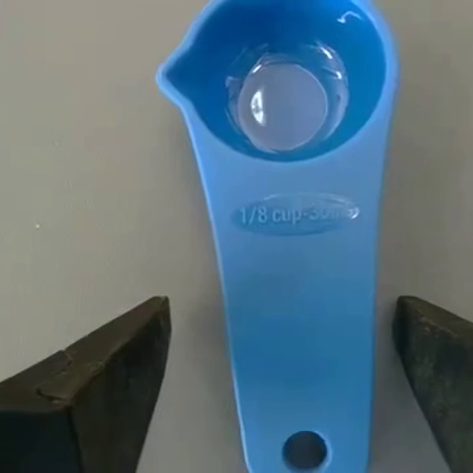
[request] How far should you strafe to line up with the blue cup located at (x=281, y=197)?
[reply] left 3 millimeters
[request] up or down in the picture so the gripper points at the blue cup located at (x=281, y=197)
[reply] up
